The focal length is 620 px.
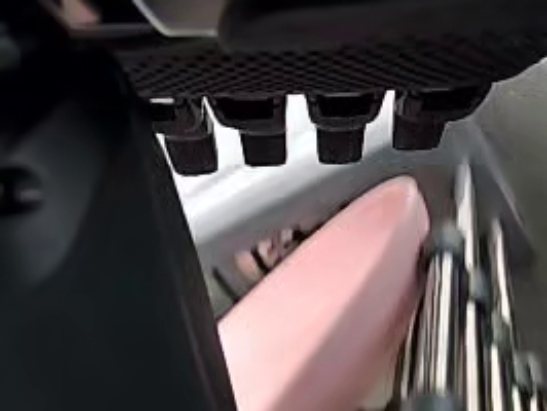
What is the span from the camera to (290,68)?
0.080m

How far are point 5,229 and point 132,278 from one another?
0.039 ft

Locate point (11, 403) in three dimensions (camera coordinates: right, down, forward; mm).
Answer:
(-21, 16, 50)

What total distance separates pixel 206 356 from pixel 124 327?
1.5cm

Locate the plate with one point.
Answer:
(313, 325)

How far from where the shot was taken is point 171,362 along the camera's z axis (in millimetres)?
60

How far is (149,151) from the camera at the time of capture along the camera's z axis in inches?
2.52

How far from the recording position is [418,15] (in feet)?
0.203

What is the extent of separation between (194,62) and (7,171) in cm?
3.5

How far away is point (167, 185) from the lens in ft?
0.219

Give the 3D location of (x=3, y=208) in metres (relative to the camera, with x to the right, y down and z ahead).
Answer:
(-0.020, 0.000, 0.047)

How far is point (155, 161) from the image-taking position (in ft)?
0.214

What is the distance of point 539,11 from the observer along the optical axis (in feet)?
0.201

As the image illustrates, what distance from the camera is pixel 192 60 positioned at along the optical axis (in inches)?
3.07
